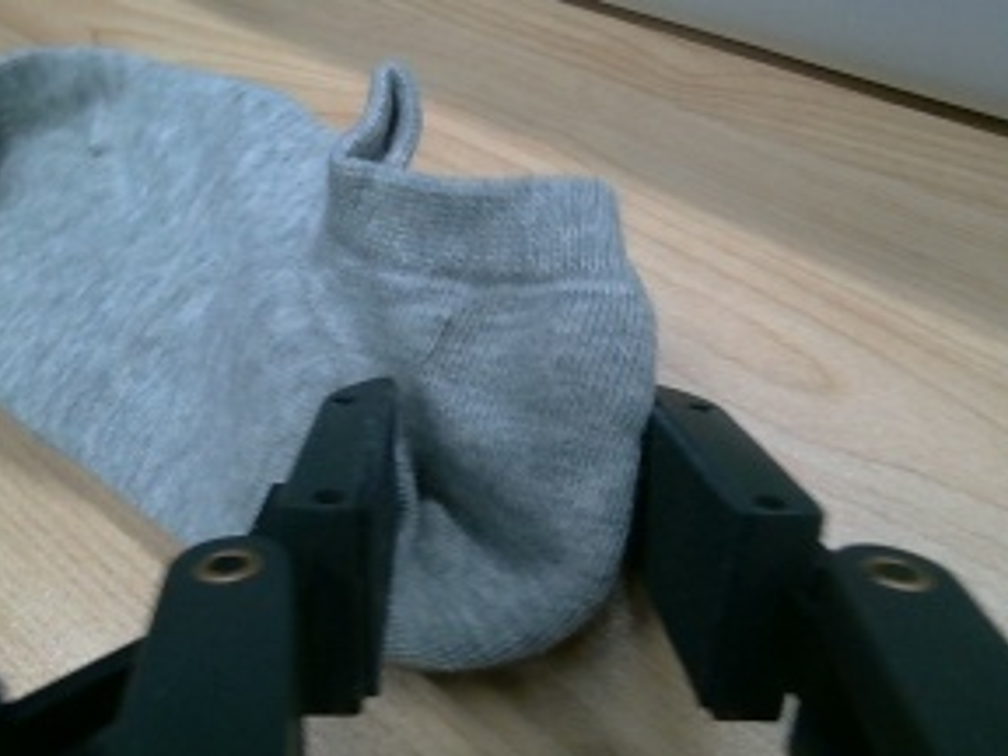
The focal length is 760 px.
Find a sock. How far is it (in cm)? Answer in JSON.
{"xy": [239, 264], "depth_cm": 12.2}
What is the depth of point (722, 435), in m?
0.08
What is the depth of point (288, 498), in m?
0.07
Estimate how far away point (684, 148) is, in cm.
14.7
